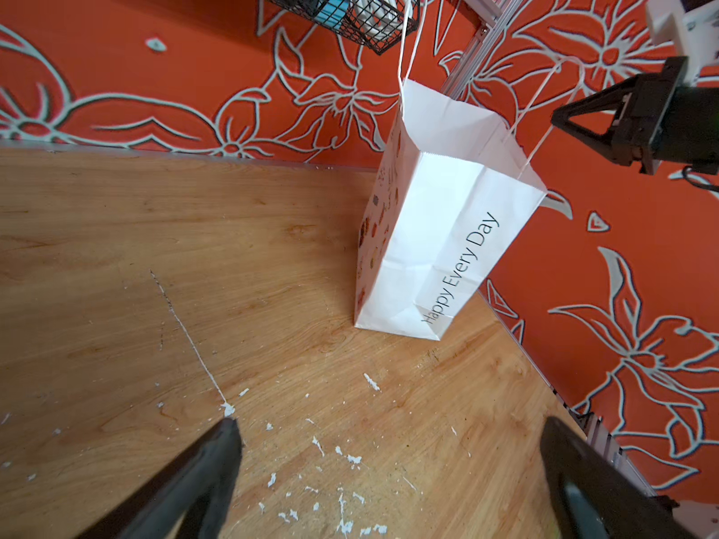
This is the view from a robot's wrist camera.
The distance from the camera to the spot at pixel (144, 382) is 0.306 m.
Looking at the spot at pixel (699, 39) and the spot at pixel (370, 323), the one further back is the spot at pixel (370, 323).
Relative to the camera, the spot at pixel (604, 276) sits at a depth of 0.563 m.
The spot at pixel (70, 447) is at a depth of 0.261 m.
